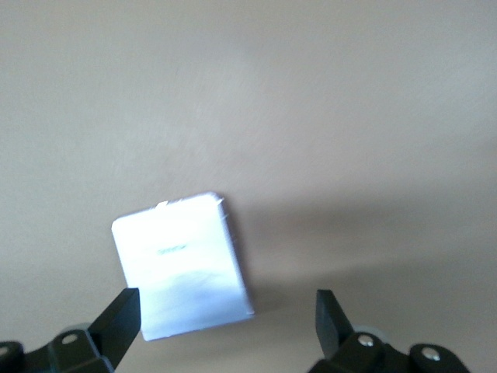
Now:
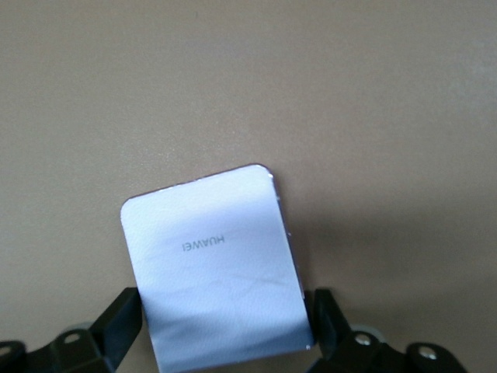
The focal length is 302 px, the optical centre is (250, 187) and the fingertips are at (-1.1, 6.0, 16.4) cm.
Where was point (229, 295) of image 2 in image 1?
[190, 285]
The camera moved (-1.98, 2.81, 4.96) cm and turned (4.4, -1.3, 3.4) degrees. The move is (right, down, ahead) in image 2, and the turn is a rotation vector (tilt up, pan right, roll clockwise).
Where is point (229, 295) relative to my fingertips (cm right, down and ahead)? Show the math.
In image 1: (190, 285)
Lens distortion: small
With the camera's turn undone = (190, 285) rotated by (-4.4, 1.3, -3.4) degrees = (202, 314)
Disparity in x = 202 - 229 = -27 px
Pixels from centre = 202 - 250 = -48 px
Depth = (focal length * move right - pixels from centre * move ahead) / disparity = (302 * (-1.98) - (-48) * 4.96) / (-27) = (-597.96 - (-238.08)) / (-27) = -359.88 / (-27) = 13.3 cm
Right of the camera = (x - centre x) * depth / focal length = (229 - 250) * 13.3 / 302 = -0.9 cm
Down from the camera = (y - centre y) * depth / focal length = (295 - 187) * 13.3 / 302 = 4.8 cm
Offset = (right, down, depth) - fingertips = (-0.9, 4.8, 13.3) - (-1.1, 6.0, 16.4) = (0.2, -1.2, -3.1) cm
Would the fingertips close on that exact spot? maybe
